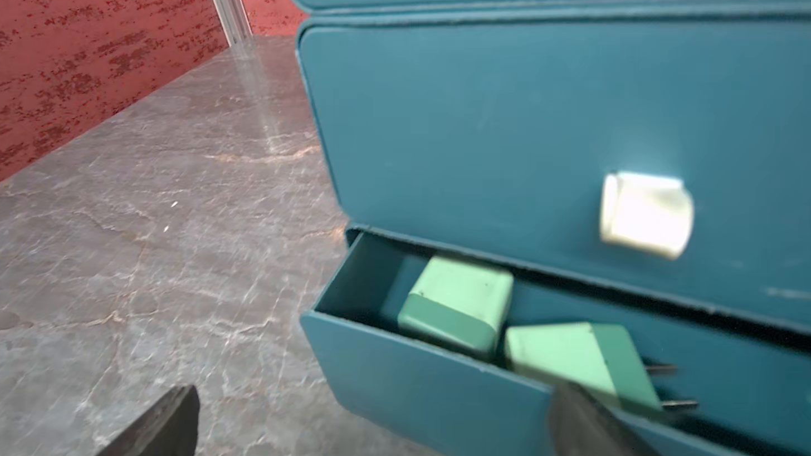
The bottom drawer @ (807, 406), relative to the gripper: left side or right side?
Right
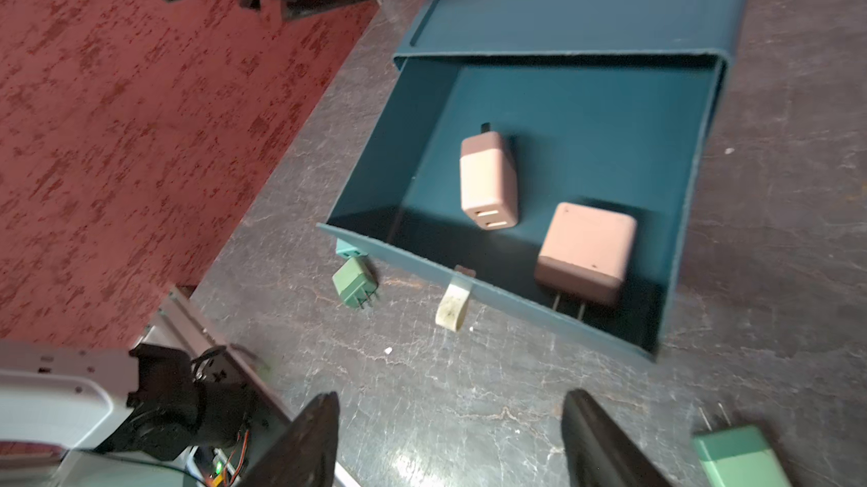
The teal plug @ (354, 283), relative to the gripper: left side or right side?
Left
